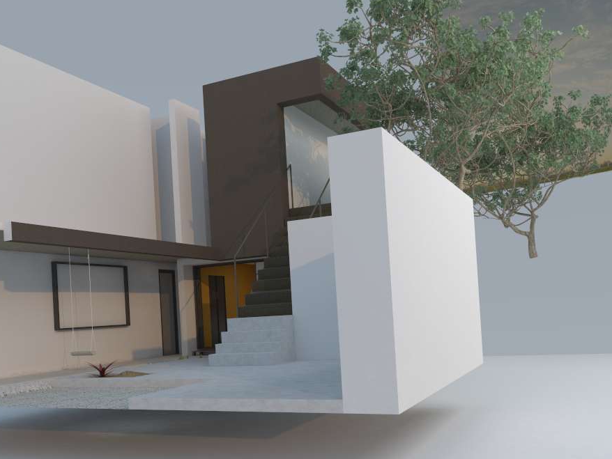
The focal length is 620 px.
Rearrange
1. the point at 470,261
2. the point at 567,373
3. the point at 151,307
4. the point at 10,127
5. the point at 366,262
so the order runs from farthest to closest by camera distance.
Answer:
the point at 151,307 > the point at 567,373 > the point at 10,127 > the point at 470,261 > the point at 366,262

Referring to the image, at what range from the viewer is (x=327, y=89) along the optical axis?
11.7 meters

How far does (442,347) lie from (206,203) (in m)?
11.0

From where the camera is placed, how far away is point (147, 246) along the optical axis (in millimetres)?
10997

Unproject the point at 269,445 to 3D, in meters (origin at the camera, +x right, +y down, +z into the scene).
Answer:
(-0.42, 2.49, 6.88)

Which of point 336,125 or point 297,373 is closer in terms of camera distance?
point 297,373

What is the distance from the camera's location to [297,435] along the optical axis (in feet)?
24.1

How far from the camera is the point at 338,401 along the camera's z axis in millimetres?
5101

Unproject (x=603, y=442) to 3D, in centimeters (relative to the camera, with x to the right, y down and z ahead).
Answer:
(306, 218, 613)

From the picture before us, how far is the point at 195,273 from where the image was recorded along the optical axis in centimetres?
1411

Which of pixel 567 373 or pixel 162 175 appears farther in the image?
pixel 162 175

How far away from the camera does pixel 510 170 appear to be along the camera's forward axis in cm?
1703

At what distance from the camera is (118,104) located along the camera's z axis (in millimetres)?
13797

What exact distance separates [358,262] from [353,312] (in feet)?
1.37

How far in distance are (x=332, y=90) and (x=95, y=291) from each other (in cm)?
610

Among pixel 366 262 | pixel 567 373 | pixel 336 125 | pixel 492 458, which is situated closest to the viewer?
pixel 366 262

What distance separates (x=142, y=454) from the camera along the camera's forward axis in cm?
678

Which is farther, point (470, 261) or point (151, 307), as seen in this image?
point (151, 307)

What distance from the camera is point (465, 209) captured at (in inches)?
331

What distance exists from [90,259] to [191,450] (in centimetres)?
657

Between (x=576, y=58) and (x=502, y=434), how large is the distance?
17820mm

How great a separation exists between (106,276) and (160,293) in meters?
1.86

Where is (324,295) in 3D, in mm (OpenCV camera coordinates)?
(291, 1038, 9612)
